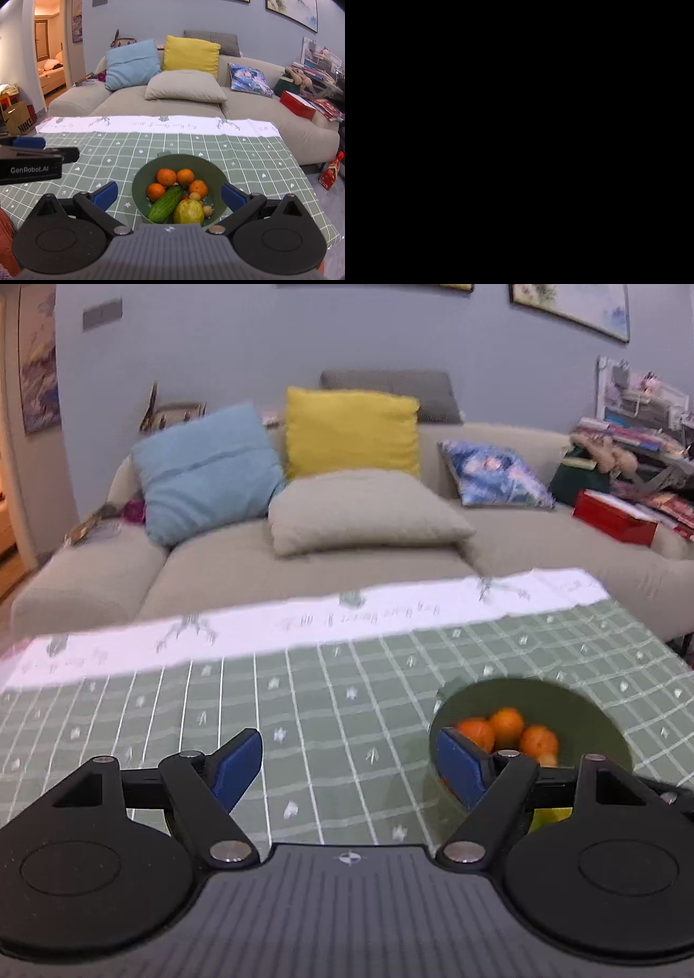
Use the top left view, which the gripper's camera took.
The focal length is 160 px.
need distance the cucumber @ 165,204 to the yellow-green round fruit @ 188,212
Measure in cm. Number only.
4.7
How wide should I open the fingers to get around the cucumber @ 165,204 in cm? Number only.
3.6
